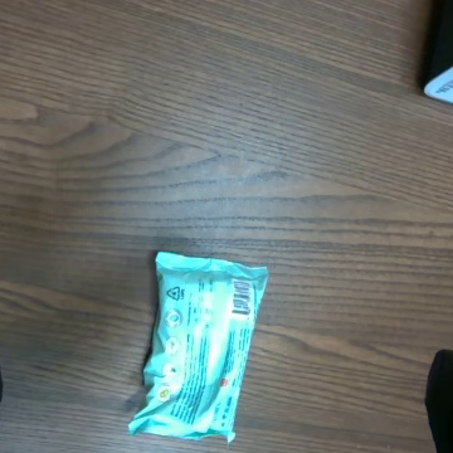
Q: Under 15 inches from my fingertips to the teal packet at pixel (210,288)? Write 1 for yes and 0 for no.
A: 1
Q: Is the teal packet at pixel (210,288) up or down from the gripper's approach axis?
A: down
